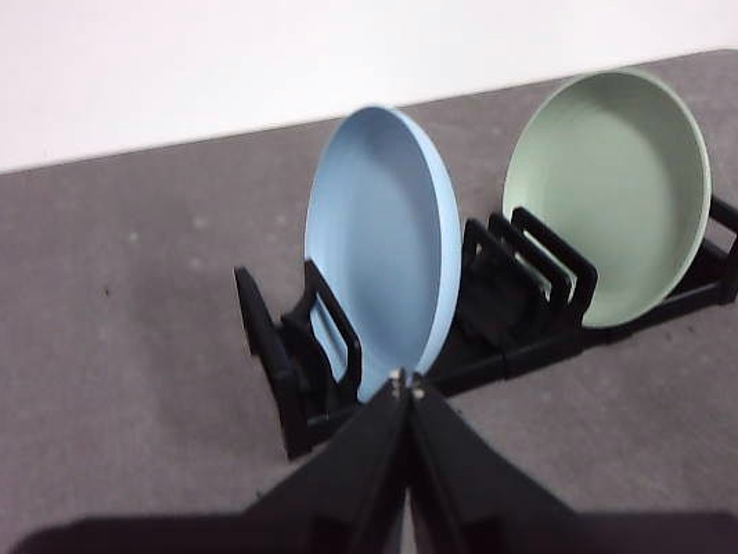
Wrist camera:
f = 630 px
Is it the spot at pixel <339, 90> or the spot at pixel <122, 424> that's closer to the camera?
The spot at pixel <122, 424>.
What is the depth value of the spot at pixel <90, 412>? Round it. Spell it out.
Forty-six centimetres.
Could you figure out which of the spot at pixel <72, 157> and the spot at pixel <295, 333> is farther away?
The spot at pixel <72, 157>.
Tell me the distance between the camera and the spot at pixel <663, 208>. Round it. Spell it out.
Forty-five centimetres.
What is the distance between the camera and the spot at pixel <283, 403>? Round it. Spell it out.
Thirty-nine centimetres.
